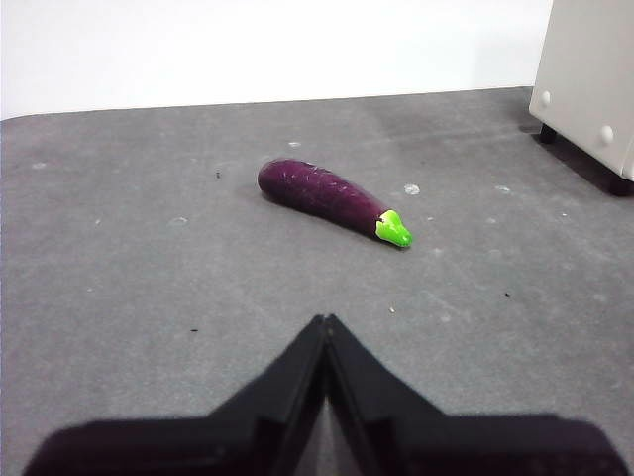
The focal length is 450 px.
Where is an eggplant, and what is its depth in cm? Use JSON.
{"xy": [333, 200], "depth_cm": 38.7}
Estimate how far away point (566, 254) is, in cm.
35.6
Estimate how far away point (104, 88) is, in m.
0.672
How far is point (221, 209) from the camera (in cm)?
42.9
